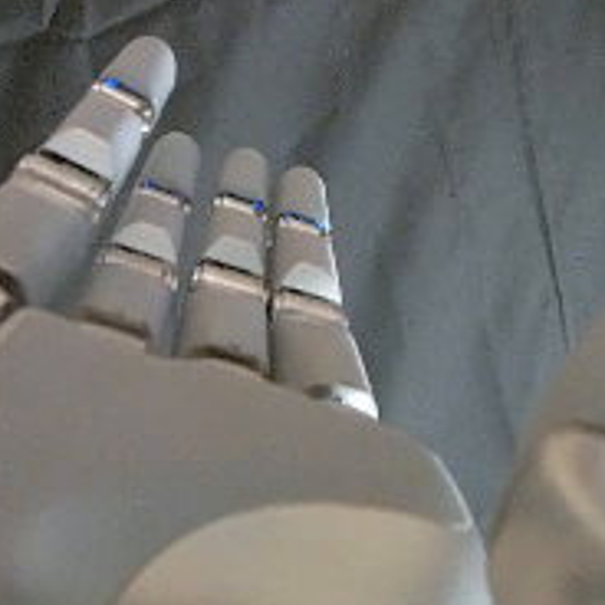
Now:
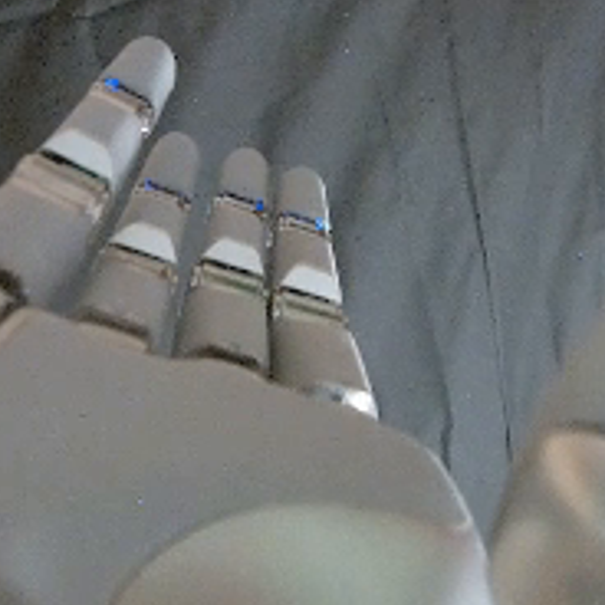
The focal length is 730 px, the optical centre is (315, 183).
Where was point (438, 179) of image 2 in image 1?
[504, 210]
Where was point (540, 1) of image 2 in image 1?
out of view
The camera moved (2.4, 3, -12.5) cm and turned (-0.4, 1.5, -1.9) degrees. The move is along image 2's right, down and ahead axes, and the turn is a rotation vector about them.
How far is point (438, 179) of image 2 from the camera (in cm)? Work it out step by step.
Match in image 1: (504, 210)
Lens distortion: small
With the camera's turn undone = (504, 210) rotated by (0.4, -1.5, 1.9) degrees = (483, 211)
Parallax in x = 483 - 438 = 45 px
Pixels from centre = 483 - 315 = 168 px
Depth = (focal length × move right - pixels from centre × move ahead) / parallax = (730 × 2.4 - 168 × (-12.5)) / 45 = (1752 - (-2100)) / 45 = 3852 / 45 = 85.6 cm
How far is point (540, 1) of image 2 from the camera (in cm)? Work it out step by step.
Match in image 1: out of view, so can't triangulate
Depth ≈ 87.6 cm
